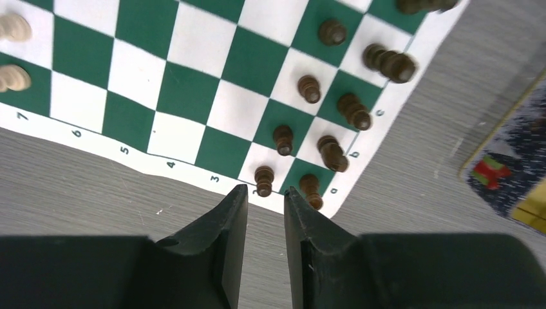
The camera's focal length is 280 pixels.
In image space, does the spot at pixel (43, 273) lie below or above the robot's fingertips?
below

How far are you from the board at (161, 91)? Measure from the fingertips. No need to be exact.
11 cm

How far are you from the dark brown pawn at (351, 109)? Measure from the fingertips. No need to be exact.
8 cm

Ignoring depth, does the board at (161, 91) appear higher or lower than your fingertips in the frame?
higher

